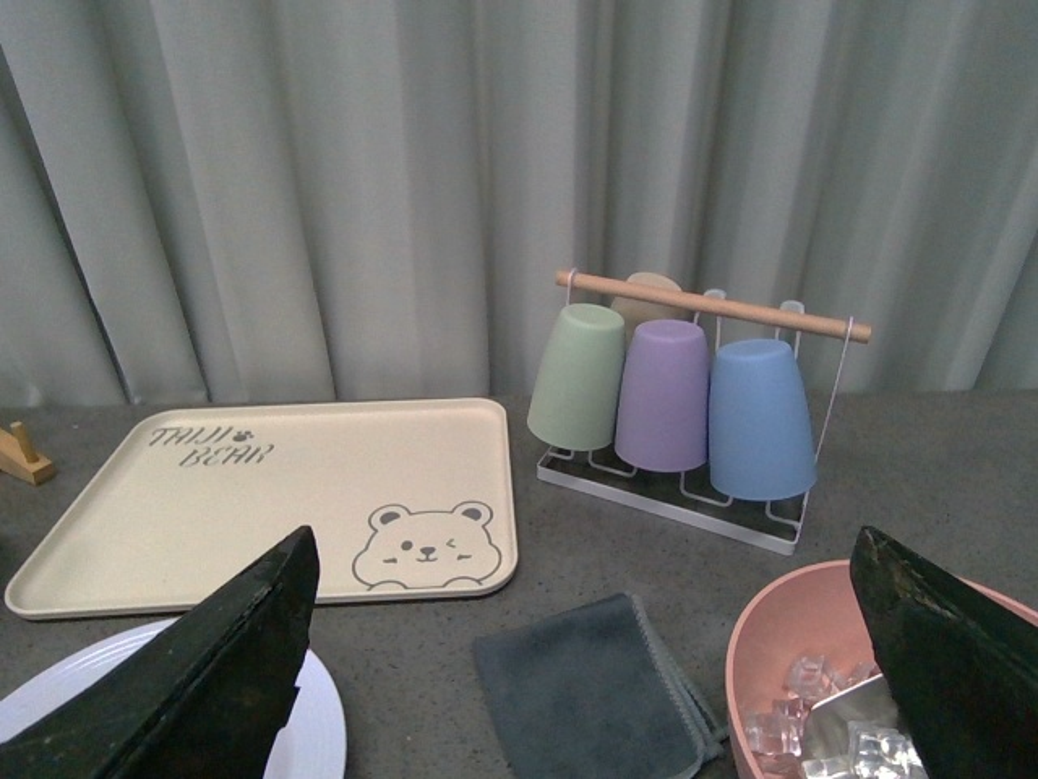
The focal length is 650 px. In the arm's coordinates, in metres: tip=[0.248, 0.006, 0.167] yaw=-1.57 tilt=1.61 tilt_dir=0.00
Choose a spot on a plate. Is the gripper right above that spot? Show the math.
Plate: pixel (308, 750)
Going straight down, the gripper lands: below the picture
Error right in the picture ≈ -0.134 m
Error up in the picture ≈ 0.149 m
Picture right, in the arm's axes = (cos(yaw), sin(yaw)) = (cos(-1.57), sin(-1.57)) = (0.001, -1.000)
Picture up, in the arm's axes = (-sin(yaw), cos(yaw)) = (1.000, 0.001)
Move = error right · picture right + error up · picture up = -0.134 · (0.001, -1.000) + 0.149 · (1.000, 0.001) = (0.149, 0.134) m
Goal = tip + move = (0.248, 0.006) + (0.149, 0.134) = (0.397, 0.140) m
Length of the move = √(0.149² + 0.134²) = 0.200 m
Lined up (within 0.02 m)? 0.200 ≥ 0.02, so no
